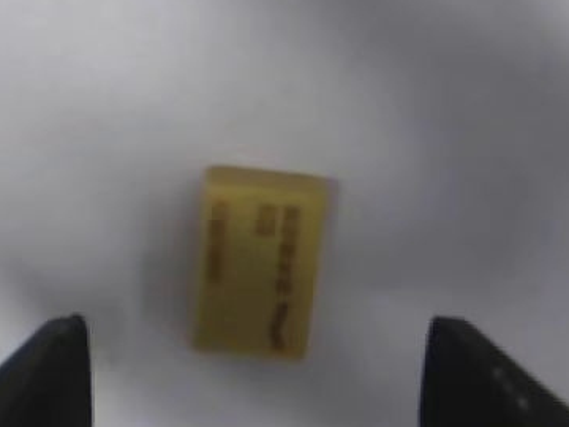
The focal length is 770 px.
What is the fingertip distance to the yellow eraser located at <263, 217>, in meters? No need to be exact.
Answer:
0.03 m
